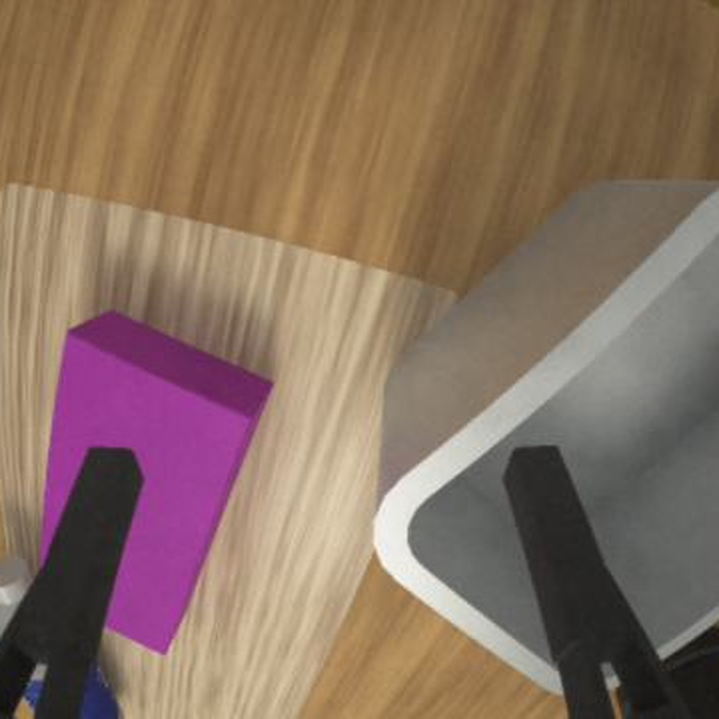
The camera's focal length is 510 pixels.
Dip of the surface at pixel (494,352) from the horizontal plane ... 90 deg
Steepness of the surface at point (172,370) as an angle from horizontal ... 89 deg
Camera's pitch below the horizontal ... 71 deg
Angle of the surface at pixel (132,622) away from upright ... 90 deg
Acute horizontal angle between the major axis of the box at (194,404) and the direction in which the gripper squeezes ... 68 deg
